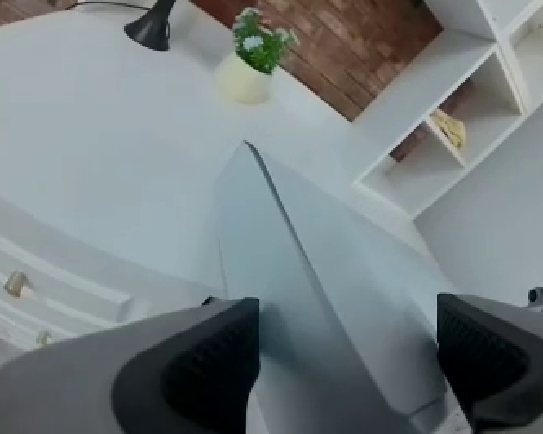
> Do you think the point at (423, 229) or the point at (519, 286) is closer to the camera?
Closer: the point at (519, 286)
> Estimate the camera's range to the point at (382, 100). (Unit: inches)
The depth is 23.7 inches.
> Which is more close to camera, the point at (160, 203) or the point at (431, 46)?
The point at (160, 203) sits closer.
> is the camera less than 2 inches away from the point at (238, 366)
no
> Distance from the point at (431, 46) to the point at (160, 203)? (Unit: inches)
Approximately 29.5 inches.
